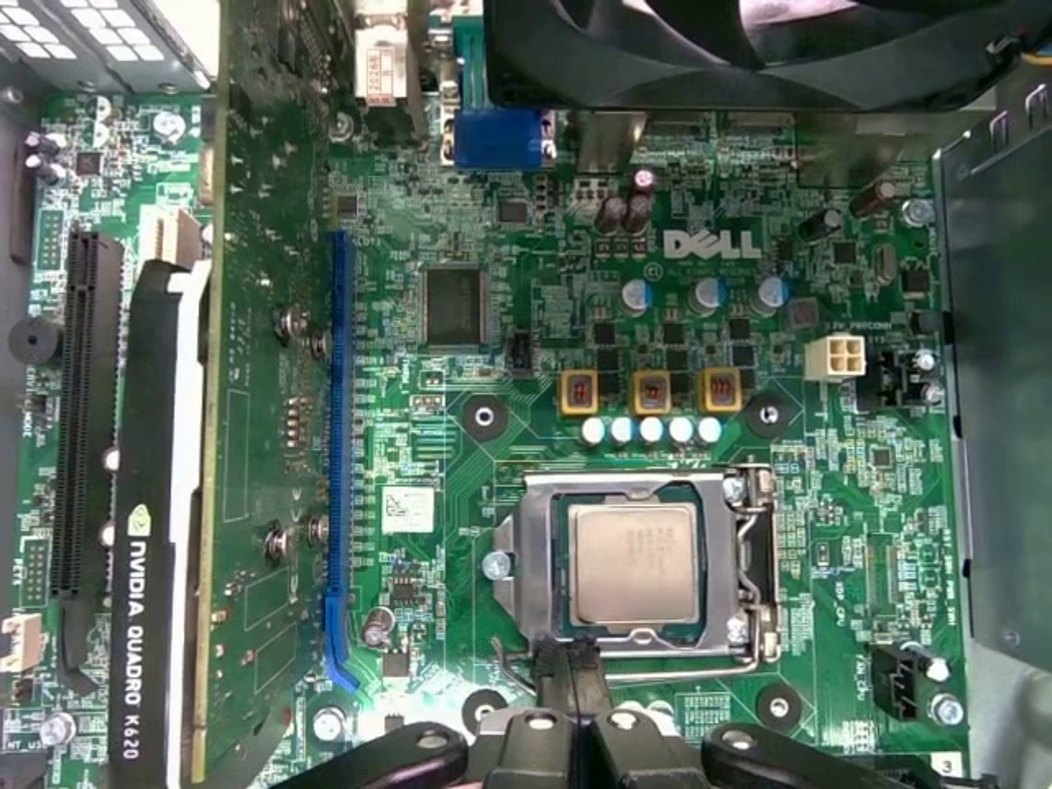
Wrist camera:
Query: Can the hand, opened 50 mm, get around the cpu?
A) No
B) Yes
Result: B)
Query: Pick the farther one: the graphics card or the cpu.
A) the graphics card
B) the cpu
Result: B)
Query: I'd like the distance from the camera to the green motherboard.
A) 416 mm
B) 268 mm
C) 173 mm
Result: C)
